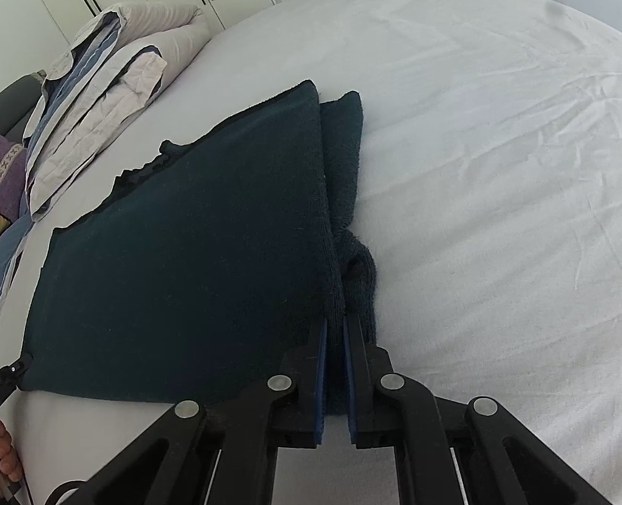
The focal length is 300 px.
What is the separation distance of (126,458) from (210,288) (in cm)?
12.0

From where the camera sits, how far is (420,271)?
0.128 m

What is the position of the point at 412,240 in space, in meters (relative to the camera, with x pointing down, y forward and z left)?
(-0.006, 0.138, -0.049)

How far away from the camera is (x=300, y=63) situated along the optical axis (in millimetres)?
335

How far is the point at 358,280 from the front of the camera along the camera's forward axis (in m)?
0.134

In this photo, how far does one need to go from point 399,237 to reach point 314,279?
4.6 cm

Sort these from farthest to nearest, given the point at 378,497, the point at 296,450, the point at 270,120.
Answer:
the point at 270,120
the point at 296,450
the point at 378,497

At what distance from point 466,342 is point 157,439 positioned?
0.110 meters

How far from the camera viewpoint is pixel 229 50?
0.589 meters

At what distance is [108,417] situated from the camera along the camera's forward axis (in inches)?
6.19

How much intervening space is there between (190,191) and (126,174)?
0.210m

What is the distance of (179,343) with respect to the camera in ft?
0.515

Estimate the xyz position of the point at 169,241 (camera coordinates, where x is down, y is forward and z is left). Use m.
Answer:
(-0.008, 0.202, 0.104)

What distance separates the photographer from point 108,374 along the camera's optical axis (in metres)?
0.171

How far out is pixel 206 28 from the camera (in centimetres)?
99.6

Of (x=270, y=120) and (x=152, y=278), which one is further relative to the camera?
(x=270, y=120)

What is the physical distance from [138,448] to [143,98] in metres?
0.755

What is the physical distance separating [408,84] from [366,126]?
6.5cm

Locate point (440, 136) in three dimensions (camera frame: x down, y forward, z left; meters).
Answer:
(-0.074, 0.167, -0.081)

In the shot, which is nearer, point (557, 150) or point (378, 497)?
point (378, 497)

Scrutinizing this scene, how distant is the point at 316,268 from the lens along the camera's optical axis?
0.142m

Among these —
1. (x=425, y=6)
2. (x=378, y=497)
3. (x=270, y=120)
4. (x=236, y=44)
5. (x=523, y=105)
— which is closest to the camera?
(x=378, y=497)

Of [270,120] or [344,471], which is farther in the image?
[270,120]
